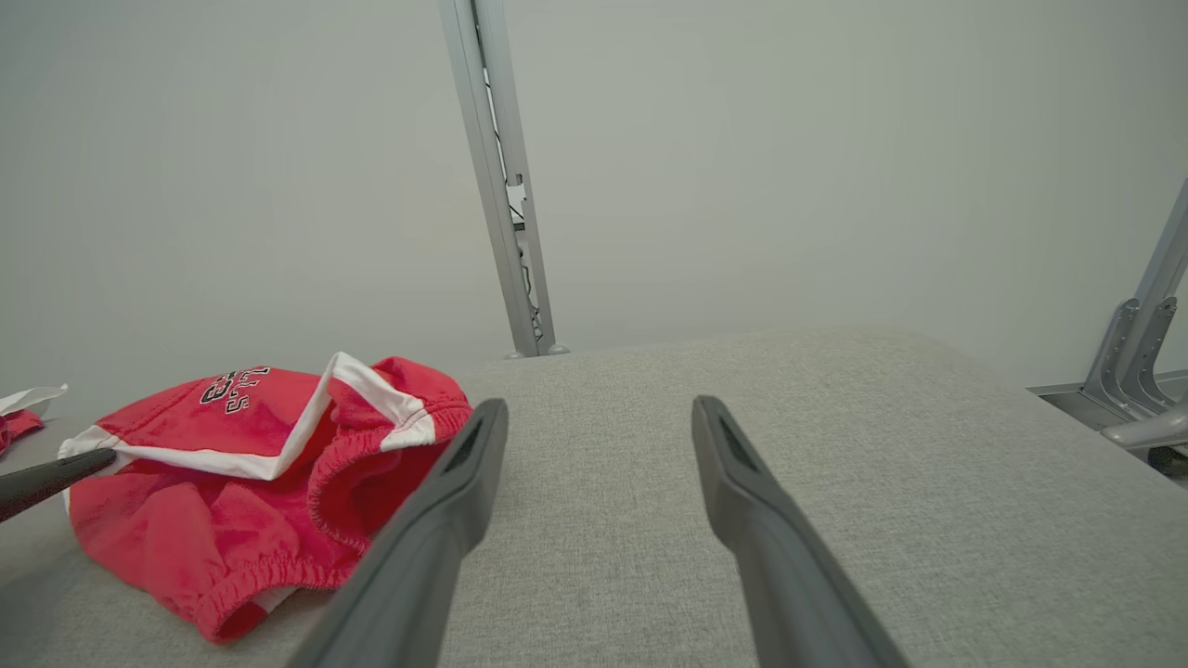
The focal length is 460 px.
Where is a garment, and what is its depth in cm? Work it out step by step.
Pixel: (274, 460)
Edge pixels: (100, 563), (456, 385)
Apparent size = sqrt((456 - 100)^2 + (563 - 385)^2) = 398 px
Actual size ≈ 21.0 cm
Depth = focal length * actual size / apparent size = 460 * 21.0 / 398 = 24.3 cm
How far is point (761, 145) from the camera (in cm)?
60.9
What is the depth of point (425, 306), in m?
0.71
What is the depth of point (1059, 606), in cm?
17.5
